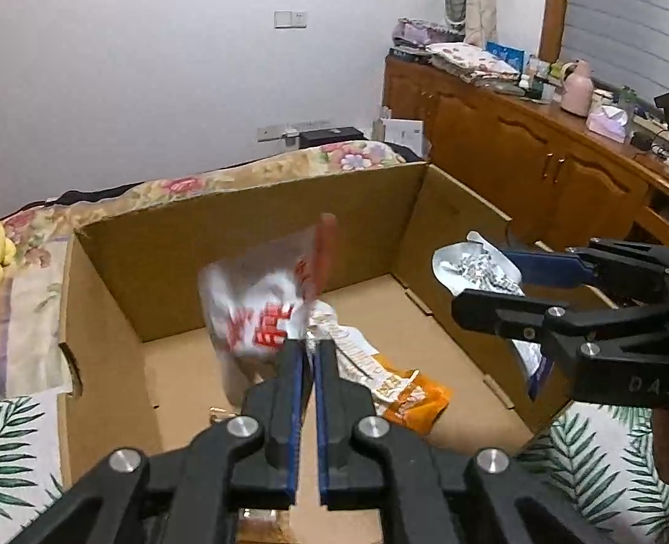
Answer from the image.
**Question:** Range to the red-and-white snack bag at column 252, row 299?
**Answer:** 13.6 cm

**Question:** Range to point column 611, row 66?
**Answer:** 121.3 cm

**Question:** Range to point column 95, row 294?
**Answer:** 22.4 cm

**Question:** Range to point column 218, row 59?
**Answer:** 155.3 cm

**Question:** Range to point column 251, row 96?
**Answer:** 176.0 cm

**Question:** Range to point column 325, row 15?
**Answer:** 164.4 cm

